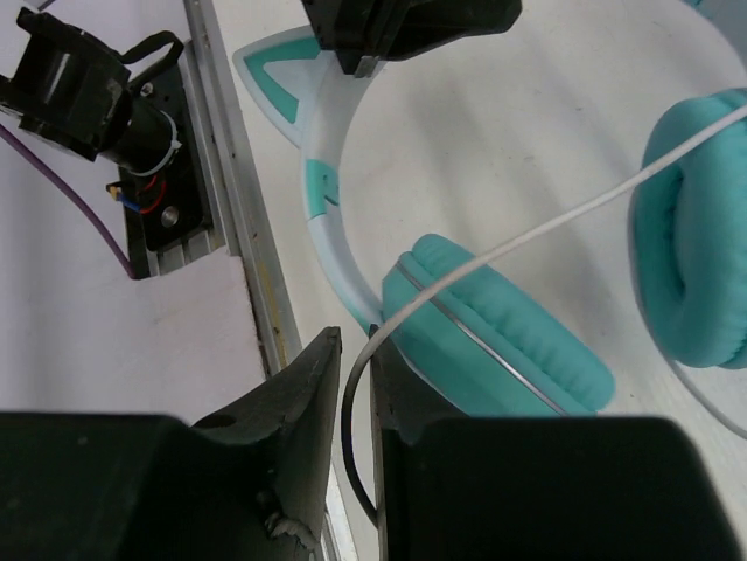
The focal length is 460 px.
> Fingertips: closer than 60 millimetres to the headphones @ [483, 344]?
Yes.
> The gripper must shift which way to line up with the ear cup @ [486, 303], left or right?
In this image, the ear cup @ [486, 303] sits on the gripper's right.
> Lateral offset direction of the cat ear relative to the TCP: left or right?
With respect to the fingers, the cat ear is located on the left.
